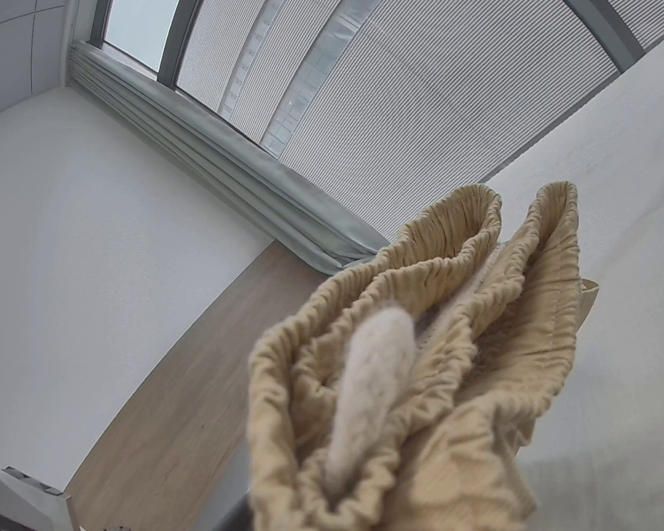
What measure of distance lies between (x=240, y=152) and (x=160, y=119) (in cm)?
54.0

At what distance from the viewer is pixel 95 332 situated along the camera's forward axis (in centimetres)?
77.6

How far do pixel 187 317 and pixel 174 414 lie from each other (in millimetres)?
387

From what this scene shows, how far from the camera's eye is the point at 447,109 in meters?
0.951

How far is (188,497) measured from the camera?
1.944 ft

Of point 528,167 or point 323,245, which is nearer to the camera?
point 528,167

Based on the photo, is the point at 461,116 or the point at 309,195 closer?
the point at 461,116

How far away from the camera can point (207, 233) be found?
1.273m

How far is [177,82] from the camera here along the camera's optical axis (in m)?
1.271

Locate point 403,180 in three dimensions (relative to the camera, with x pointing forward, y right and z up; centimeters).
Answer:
(116.6, 31.3, 37.7)

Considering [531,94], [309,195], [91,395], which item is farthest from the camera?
[309,195]

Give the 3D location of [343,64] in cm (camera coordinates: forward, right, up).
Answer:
(99.8, 4.4, 82.6)

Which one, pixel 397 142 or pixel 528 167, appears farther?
pixel 397 142

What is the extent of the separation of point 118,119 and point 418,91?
5.616 ft

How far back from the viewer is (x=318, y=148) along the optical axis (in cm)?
123.0

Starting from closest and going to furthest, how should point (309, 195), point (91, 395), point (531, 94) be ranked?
point (91, 395) → point (531, 94) → point (309, 195)

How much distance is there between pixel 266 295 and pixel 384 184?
0.723 m

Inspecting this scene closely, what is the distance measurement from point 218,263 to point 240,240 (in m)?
0.188

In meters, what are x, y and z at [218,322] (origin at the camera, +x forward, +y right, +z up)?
(1.007, -0.451, -0.217)

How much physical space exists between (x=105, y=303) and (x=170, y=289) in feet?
0.878

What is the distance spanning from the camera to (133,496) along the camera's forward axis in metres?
0.518

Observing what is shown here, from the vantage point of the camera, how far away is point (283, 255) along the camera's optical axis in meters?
1.362

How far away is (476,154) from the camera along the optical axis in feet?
3.248
